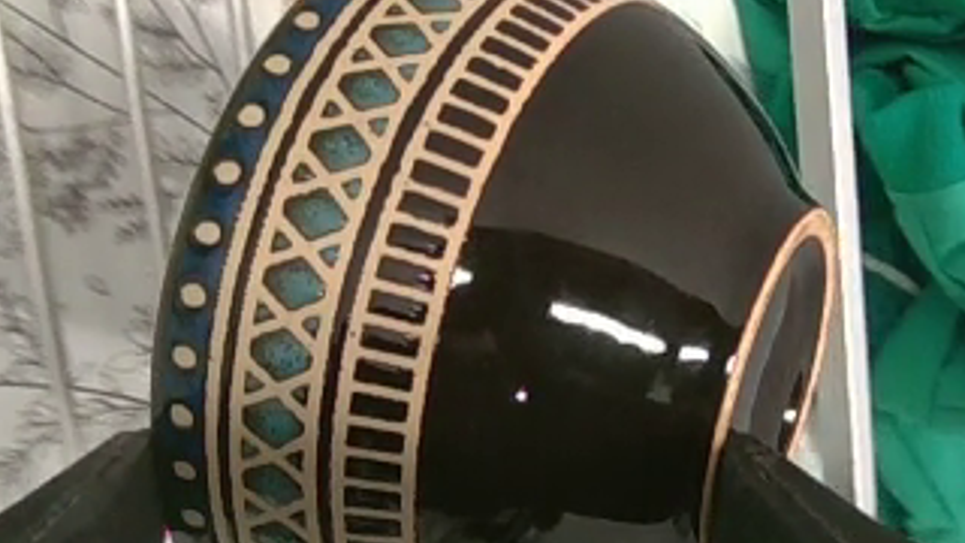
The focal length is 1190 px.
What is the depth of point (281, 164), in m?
0.134
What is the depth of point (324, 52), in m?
0.139
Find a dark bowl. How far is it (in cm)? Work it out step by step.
Position in the image: (450, 354)
Edge pixels: (193, 185), (719, 448)
Apparent size = sqrt((719 - 193)**2 + (448 - 185)**2) = 588 px
Actual size ~ 6.9 cm
Depth = focal length * actual size / apparent size = 1190 * 6.9 / 588 = 14.0 cm
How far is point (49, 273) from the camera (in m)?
0.247
